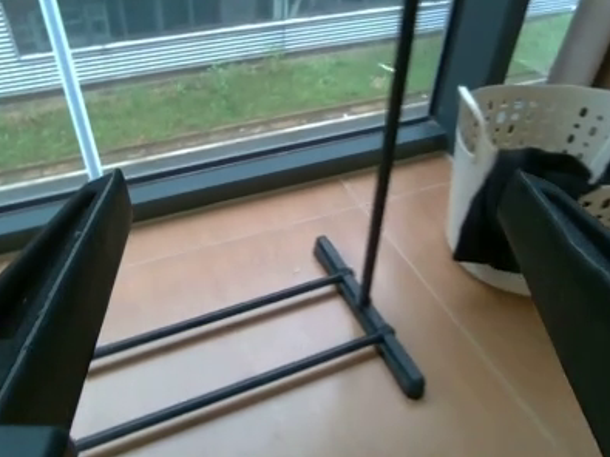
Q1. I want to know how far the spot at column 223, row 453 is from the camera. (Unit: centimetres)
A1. Around 74.4 centimetres

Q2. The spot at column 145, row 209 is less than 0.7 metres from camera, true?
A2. Nope

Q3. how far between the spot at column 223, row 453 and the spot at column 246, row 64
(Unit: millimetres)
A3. Around 802 millimetres

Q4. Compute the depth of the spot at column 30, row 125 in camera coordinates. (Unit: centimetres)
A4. Around 100.6 centimetres

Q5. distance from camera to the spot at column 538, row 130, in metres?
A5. Around 1.085 metres

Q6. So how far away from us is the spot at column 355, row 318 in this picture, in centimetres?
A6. Around 94.0 centimetres

